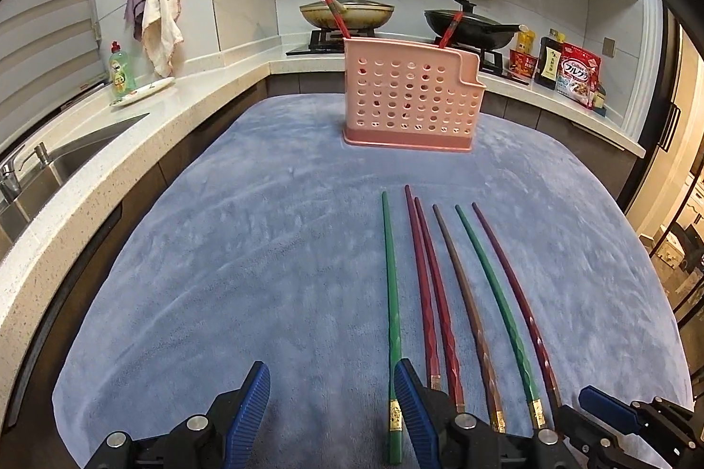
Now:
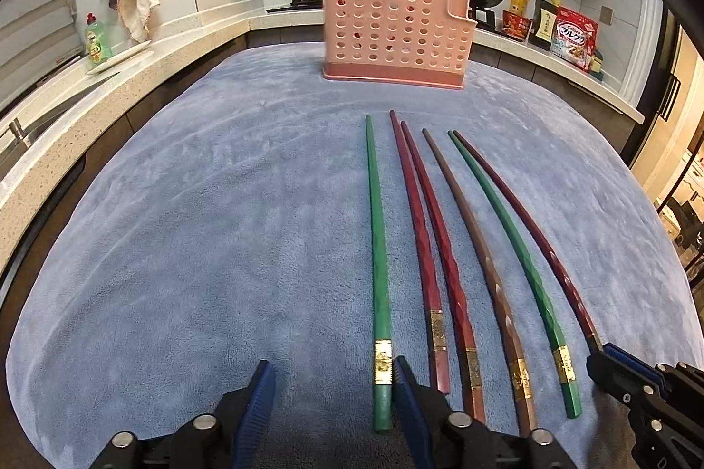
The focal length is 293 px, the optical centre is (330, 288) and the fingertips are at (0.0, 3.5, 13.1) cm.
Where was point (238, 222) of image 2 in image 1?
[279, 298]
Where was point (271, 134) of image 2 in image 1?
[301, 208]
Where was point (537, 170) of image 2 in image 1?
[532, 238]
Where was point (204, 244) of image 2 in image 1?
[251, 315]
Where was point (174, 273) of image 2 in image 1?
[227, 338]
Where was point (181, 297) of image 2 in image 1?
[235, 359]
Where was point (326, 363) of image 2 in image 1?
[352, 414]
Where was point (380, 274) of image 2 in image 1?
[394, 345]
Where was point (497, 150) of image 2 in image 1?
[498, 221]
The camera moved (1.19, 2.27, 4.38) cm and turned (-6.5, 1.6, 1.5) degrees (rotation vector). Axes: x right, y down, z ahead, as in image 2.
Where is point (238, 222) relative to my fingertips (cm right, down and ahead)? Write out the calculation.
Same point in image 1: (279, 298)
Lens distortion: too large to triangulate
Depth ≈ 16.3 cm
Right of the camera ≈ -5.4 cm
Down from the camera ≈ -3.9 cm
From the fingertips = (right, down, depth) - fingertips = (-5.4, -3.9, 16.3) - (0.0, 3.5, 13.1) = (-5.4, -7.4, 3.2) cm
If I closed now, would that point be between the fingertips? no
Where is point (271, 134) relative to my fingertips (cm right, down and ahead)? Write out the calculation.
Same point in image 1: (301, 208)
Lens distortion: too large to triangulate
Depth ≈ 21.4 cm
Right of the camera ≈ -4.8 cm
Down from the camera ≈ -12.7 cm
From the fingertips = (right, down, depth) - fingertips = (-4.8, -12.7, 21.4) - (0.0, 3.5, 13.1) = (-4.8, -16.2, 8.3) cm
If I closed now, would that point be between the fingertips? no
